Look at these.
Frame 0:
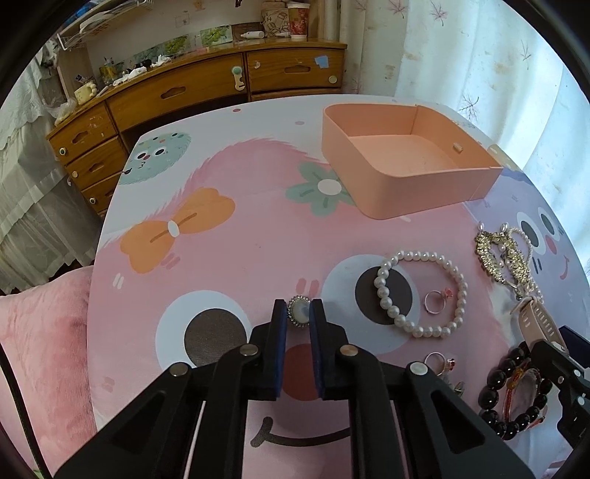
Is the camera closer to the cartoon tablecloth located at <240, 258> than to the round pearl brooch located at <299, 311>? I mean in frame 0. Nope
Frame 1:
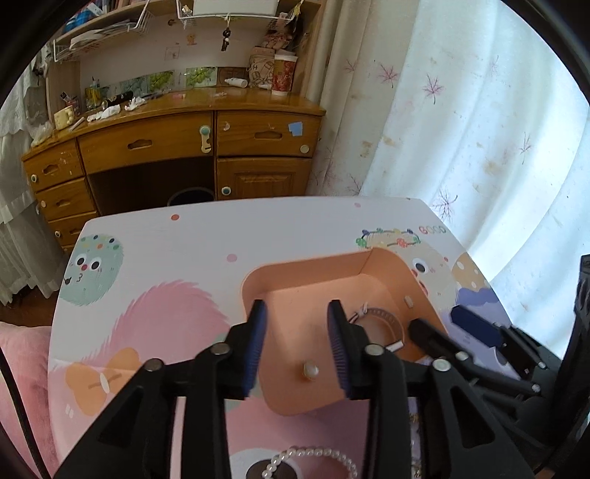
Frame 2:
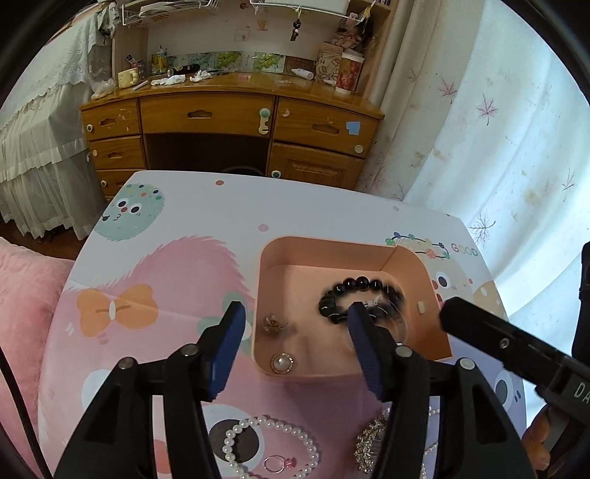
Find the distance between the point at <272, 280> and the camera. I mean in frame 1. 219 mm
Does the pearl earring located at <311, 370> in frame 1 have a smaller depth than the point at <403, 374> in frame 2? Nope
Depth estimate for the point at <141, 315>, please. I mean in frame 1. 187 mm
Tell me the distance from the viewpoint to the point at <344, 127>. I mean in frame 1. 573 mm
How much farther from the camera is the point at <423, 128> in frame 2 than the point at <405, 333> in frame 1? 220 mm
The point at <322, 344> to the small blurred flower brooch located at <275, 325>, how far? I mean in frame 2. 48 mm
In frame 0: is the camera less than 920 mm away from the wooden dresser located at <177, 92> Yep
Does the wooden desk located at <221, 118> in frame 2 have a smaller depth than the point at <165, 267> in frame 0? Nope
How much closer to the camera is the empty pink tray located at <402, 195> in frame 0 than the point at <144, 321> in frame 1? 32 mm
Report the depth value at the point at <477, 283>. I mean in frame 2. 288 mm
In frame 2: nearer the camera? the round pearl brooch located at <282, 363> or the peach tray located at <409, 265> The round pearl brooch
